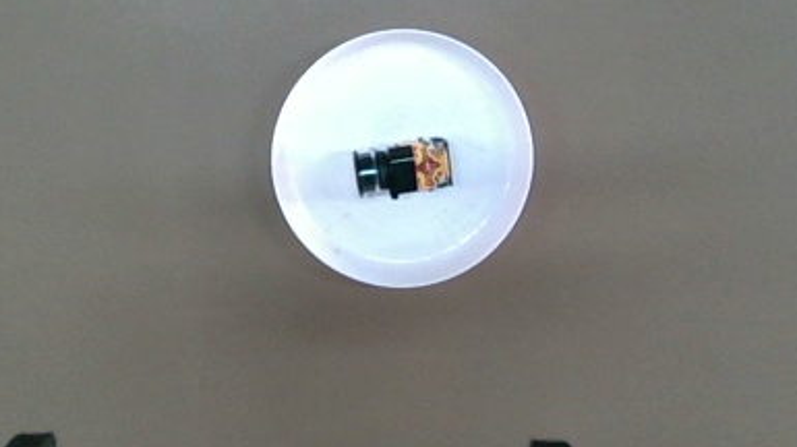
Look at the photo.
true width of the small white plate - 7.3 inches.
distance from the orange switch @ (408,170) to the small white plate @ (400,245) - 2.6 inches.
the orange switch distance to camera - 21.8 inches.
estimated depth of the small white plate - 23.3 inches.
